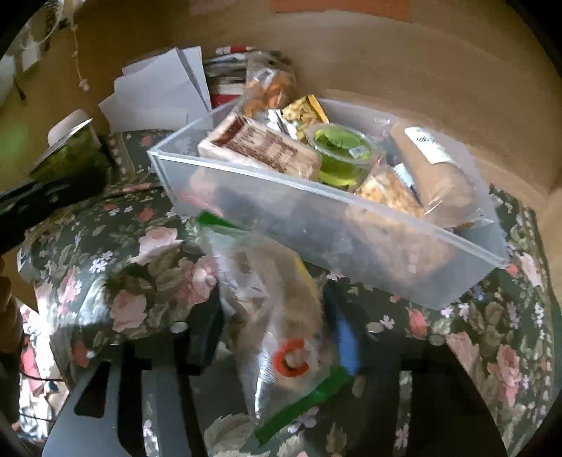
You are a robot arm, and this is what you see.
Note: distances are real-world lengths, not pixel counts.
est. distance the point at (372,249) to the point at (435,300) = 7 centimeters
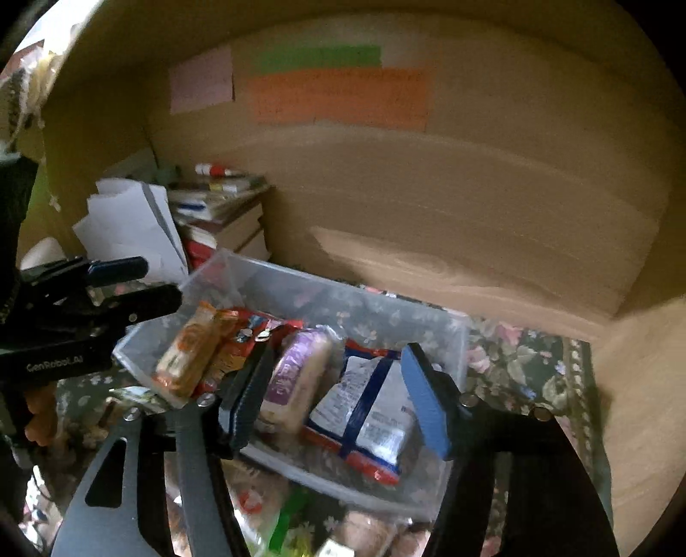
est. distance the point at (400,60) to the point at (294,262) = 30 centimeters
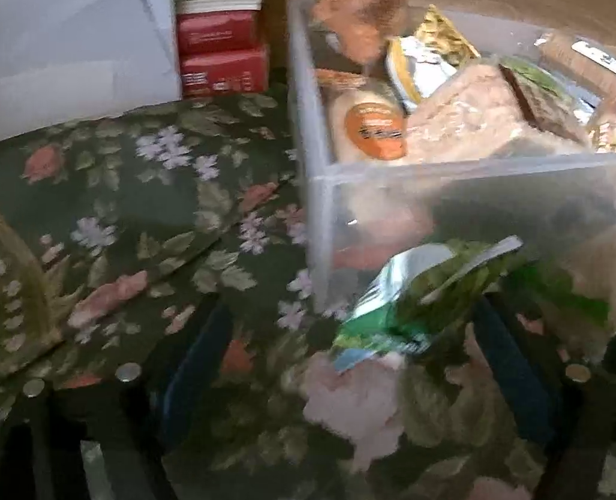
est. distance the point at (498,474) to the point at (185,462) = 10 centimeters
